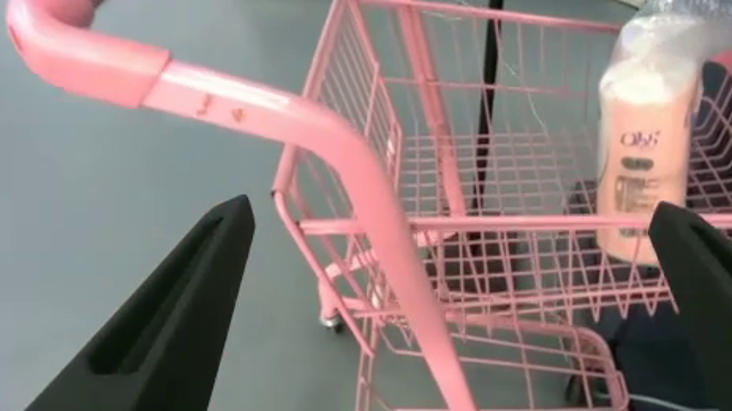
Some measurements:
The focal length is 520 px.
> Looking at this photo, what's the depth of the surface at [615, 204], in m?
Close to 0.466 meters.
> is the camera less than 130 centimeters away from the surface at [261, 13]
no
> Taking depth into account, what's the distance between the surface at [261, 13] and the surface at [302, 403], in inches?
I get 71.8 inches.
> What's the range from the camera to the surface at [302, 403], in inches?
It's roughly 39.6 inches from the lens.
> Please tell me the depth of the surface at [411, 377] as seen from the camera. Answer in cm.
The surface at [411, 377] sits about 102.6 centimeters away.
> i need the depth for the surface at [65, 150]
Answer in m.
Maybe 1.665 meters.
